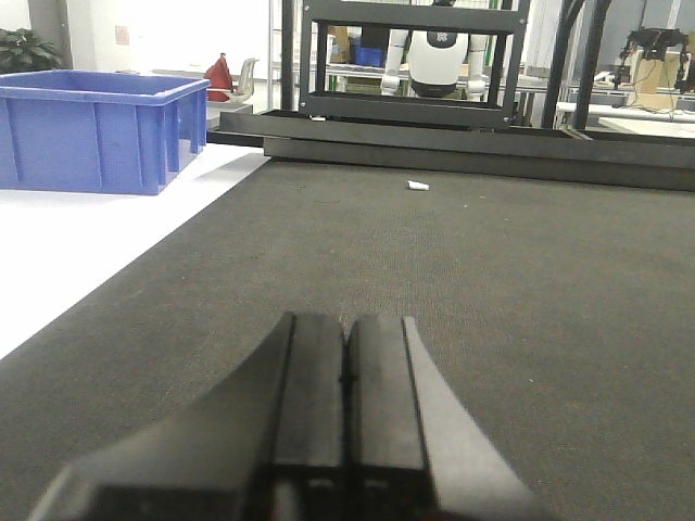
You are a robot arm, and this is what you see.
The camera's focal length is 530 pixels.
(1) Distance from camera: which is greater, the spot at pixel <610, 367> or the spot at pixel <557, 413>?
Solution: Probably the spot at pixel <610, 367>.
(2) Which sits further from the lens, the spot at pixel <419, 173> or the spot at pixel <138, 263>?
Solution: The spot at pixel <419, 173> is more distant.
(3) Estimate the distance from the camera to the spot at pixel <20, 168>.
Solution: Estimated at 32.8 in.
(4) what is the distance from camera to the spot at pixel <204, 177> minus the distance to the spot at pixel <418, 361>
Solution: That's about 34.5 in.
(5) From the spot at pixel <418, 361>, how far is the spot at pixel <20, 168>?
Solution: The distance is about 35.4 in.
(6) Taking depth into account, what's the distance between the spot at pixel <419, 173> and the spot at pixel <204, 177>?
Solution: About 15.4 in.
